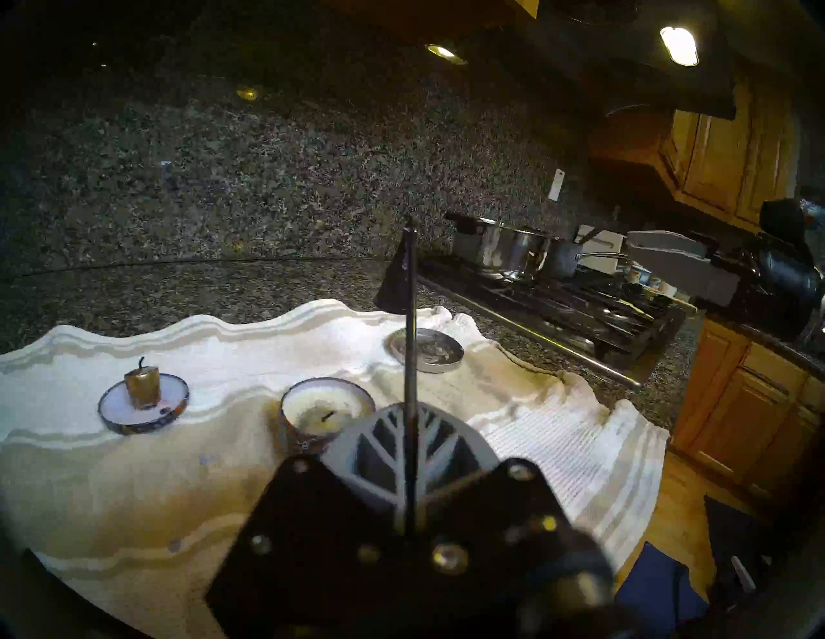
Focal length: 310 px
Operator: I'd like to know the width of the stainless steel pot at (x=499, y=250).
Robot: roughly 9.9 centimetres
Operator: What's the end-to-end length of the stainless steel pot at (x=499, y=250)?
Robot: roughly 18.4 centimetres
